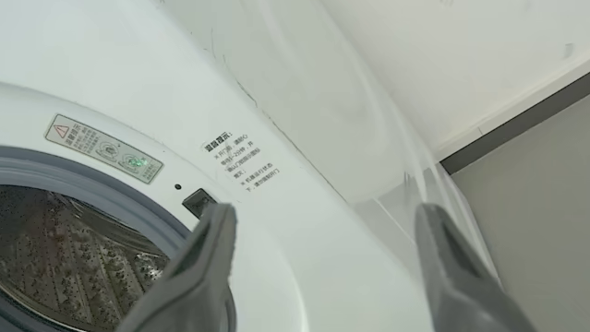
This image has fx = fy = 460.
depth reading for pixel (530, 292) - 652 mm.
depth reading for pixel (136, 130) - 312 mm.
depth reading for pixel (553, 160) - 815 mm.
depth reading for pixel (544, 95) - 876 mm.
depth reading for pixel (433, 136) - 963 mm.
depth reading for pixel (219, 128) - 306 mm.
